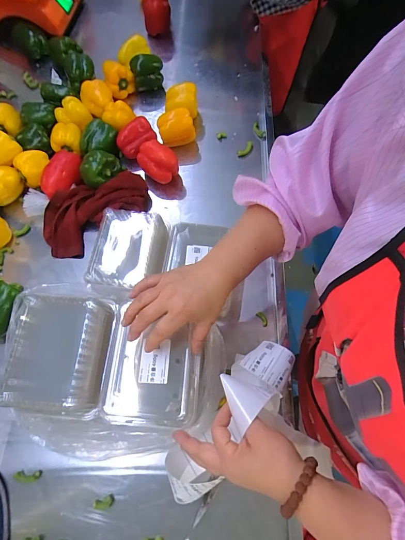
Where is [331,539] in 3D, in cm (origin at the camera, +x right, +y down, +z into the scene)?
(11.9, 24.9, 28.0)

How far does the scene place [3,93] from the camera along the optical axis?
2.665 ft

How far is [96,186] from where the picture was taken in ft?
2.14

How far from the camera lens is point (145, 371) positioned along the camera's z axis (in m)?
0.42

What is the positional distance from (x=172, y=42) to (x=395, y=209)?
3.224 ft

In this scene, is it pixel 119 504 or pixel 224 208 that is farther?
pixel 224 208

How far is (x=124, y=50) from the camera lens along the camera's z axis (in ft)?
2.55

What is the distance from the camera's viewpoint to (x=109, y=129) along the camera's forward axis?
69.0 cm

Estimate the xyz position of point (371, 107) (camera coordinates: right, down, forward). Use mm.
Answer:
(159, -153, 284)

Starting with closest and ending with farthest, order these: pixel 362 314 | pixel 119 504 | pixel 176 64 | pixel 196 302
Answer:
pixel 362 314, pixel 196 302, pixel 119 504, pixel 176 64

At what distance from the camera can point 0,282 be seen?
0.55 m

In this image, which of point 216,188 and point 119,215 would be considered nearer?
point 119,215

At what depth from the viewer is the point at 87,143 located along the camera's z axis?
684mm

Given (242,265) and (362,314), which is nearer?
(362,314)

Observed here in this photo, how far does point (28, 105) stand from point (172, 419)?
2.475 feet

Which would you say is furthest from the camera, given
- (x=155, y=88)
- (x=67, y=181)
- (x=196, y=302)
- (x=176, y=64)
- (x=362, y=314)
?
(x=176, y=64)

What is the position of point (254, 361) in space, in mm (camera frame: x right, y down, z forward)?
(81, 142, 470)

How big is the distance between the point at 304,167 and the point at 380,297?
18.9cm

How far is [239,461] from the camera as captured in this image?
31.8cm

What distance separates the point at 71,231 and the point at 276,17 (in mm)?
803

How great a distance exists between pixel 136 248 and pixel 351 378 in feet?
1.37

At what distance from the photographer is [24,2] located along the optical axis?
0.81m

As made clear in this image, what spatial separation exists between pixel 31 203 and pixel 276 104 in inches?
36.08
